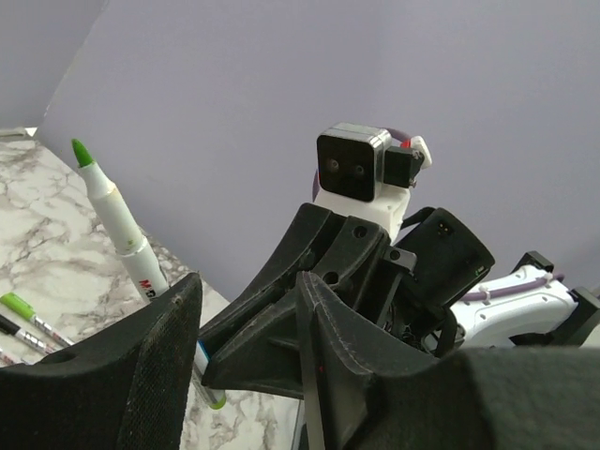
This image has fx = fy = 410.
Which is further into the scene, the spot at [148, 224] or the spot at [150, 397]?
the spot at [148, 224]

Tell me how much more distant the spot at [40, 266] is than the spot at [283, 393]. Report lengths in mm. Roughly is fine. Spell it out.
three hundred thirty-four millimetres

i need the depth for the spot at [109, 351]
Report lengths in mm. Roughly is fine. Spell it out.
seventy-four millimetres

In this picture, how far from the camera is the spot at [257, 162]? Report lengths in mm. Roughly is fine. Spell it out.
seven hundred eighty-four millimetres

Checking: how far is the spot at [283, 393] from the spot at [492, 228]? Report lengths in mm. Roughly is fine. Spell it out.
six hundred seventy-six millimetres

